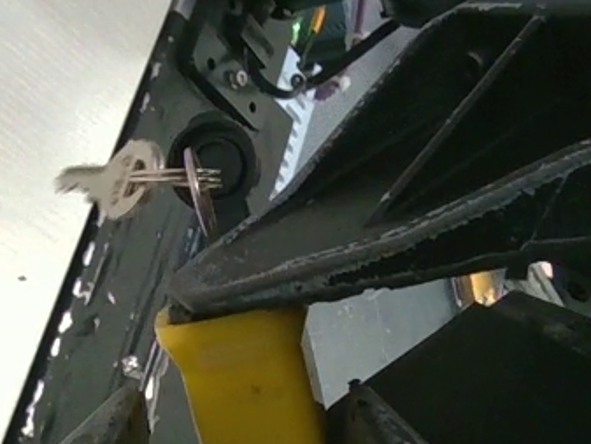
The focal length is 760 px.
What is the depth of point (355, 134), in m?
0.142
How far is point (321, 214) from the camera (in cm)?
13.2
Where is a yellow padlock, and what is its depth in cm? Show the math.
Position in the image: (234, 353)
Edge pixels: (190, 402), (309, 381)
Size in the image = √((309 - 190)² + (402 - 381)²) = 121 px
Actual size ≈ 2.2 cm
Distance = focal length · actual size / size in the image = 760 · 2.2 / 121 = 13.8 cm
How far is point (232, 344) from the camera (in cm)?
13.3
